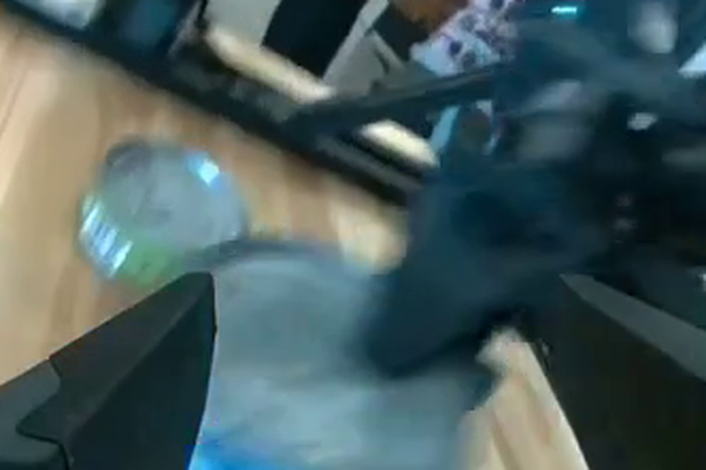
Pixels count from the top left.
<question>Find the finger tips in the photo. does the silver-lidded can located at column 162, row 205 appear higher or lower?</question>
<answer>Higher</answer>
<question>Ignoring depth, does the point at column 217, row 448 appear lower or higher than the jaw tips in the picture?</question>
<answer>Lower</answer>
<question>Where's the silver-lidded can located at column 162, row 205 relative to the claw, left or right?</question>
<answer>Left</answer>
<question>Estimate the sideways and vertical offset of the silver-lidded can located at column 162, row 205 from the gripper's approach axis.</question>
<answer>Left: 3.7 inches; down: 2.8 inches</answer>
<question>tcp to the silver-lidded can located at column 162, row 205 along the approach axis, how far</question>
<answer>8.9 inches</answer>
